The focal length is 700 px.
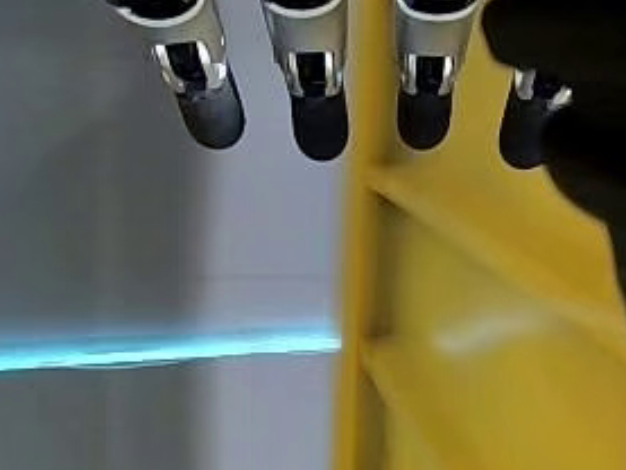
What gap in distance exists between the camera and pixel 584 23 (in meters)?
0.058

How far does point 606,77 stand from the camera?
2.31 inches

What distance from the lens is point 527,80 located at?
179mm

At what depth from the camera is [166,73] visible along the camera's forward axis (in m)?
0.182

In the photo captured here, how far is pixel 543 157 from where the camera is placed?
7.0 centimetres

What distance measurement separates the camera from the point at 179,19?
0.523ft

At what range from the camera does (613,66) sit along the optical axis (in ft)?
0.188

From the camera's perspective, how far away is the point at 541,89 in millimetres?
171

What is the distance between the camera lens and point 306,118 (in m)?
0.204
